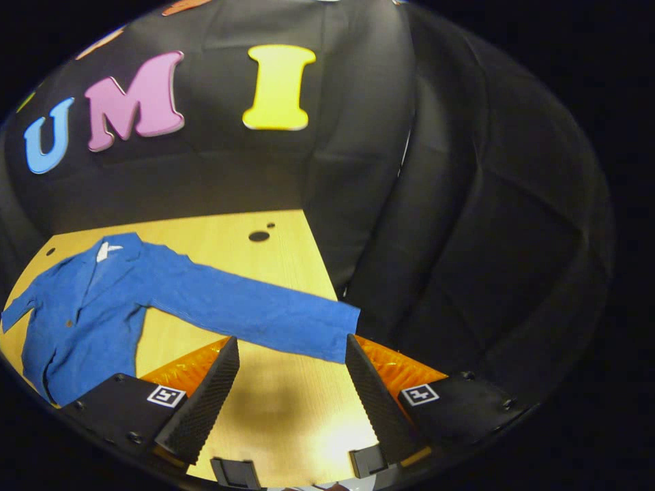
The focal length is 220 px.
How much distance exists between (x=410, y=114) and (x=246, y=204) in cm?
58.6

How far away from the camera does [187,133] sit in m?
0.40

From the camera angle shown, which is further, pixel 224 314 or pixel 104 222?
pixel 104 222

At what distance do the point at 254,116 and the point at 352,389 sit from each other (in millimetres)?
649

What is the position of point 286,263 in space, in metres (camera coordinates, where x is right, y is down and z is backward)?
(-0.088, 0.045, -0.469)

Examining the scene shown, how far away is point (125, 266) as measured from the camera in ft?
1.11

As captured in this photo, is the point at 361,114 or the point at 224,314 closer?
the point at 224,314

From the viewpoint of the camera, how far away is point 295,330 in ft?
1.05

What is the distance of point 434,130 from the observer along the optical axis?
47.2 centimetres

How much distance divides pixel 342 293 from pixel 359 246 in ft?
0.93

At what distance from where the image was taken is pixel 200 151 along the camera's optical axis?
44.6cm

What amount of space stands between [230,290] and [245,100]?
1.628 feet

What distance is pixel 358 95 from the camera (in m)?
0.44

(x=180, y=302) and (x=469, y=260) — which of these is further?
(x=469, y=260)

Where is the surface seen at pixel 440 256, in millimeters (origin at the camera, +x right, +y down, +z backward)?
(330, 34, -573)

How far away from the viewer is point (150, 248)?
0.41 m

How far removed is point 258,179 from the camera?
0.56 m

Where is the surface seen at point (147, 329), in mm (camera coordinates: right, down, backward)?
(-296, 162, -248)

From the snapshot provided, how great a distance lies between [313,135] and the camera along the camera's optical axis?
50.4 centimetres

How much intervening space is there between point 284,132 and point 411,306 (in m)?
0.71

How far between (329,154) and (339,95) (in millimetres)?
193
